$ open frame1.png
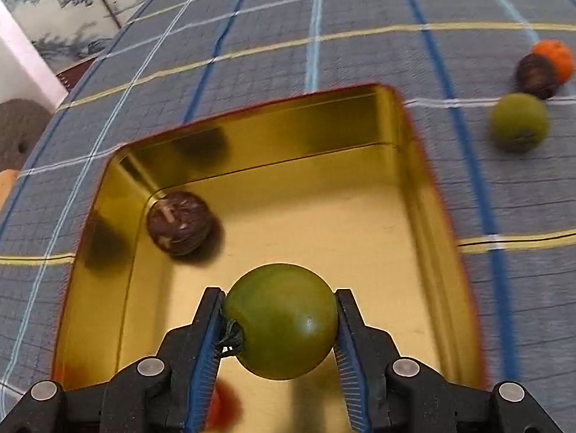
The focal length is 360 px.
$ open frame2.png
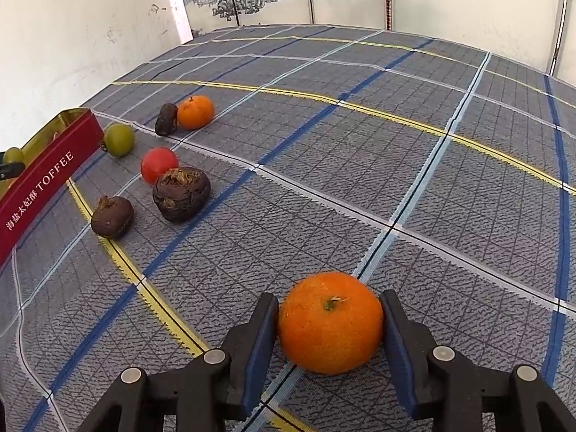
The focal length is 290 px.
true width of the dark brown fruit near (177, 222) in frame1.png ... 37 millimeters
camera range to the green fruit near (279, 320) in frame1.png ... 96 millimeters
